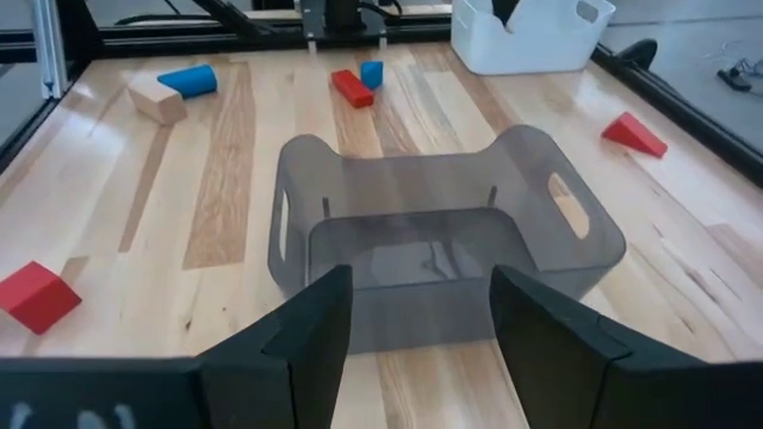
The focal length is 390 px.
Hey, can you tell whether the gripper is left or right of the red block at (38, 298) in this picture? right
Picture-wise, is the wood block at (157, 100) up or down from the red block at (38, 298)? up
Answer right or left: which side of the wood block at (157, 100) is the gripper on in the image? right
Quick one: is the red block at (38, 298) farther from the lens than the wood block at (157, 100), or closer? closer
